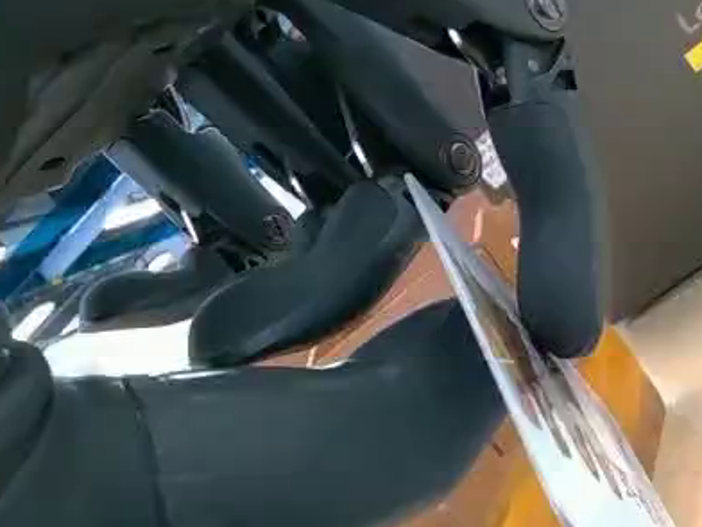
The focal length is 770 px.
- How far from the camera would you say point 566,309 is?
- 136 mm
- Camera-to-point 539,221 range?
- 141 mm
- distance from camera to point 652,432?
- 297 mm
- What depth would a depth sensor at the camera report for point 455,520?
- 198 mm
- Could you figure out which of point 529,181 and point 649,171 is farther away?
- point 649,171
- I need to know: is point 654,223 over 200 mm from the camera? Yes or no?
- yes
